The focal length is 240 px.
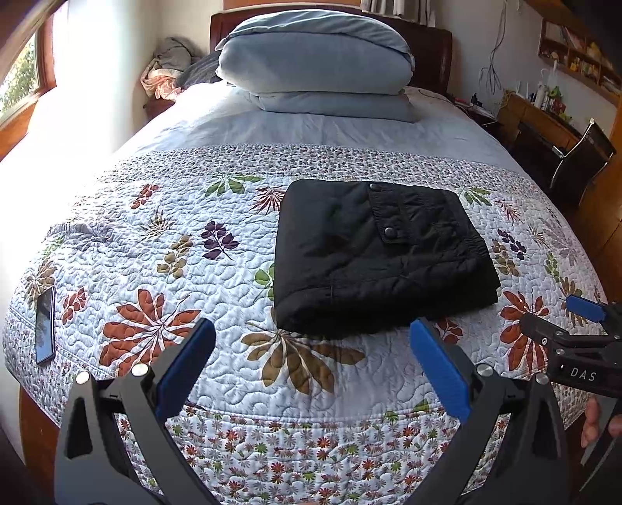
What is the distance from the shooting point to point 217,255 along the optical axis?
357 mm

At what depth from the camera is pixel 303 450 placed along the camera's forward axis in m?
0.191

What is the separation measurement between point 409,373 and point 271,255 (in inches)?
10.21

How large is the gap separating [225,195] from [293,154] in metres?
0.227

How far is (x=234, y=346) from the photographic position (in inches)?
10.43

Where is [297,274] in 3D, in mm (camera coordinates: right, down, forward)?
(-15, 19, 247)

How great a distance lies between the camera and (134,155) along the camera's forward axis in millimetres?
578

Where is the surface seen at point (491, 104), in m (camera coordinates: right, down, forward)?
(1.587, -1.340, 1.345)

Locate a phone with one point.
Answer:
[45, 324]

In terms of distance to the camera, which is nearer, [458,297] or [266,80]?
[458,297]

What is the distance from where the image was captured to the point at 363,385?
241 millimetres

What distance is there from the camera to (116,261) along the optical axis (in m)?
0.326

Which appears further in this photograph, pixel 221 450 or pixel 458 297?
pixel 458 297

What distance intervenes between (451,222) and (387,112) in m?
0.666

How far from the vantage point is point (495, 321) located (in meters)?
0.281

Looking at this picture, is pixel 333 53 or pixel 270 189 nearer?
pixel 270 189

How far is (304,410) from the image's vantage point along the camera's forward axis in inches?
8.67

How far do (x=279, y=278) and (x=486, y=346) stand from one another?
0.306m
